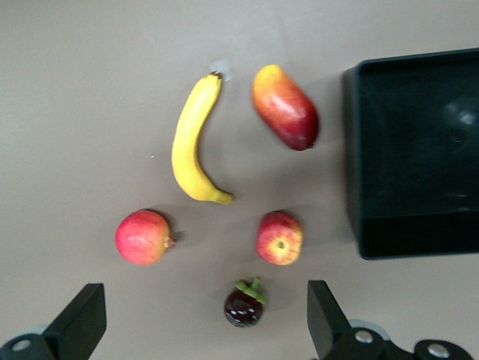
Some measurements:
In the camera's picture, would you move the gripper up or down to point at the banana?
up
Up or down in my own frame, to aim at the box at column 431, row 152?
up
am I lined up on the apple to within 5 centimetres
No
Is the apple beyond where the jaws end up after a 40 centimetres advance along their pointing direction?
No
What's the horizontal offset of the box from the tool tip in this view? (Unit: cm)
right by 29.6
So is the banana left of the fingers, or right of them?
left
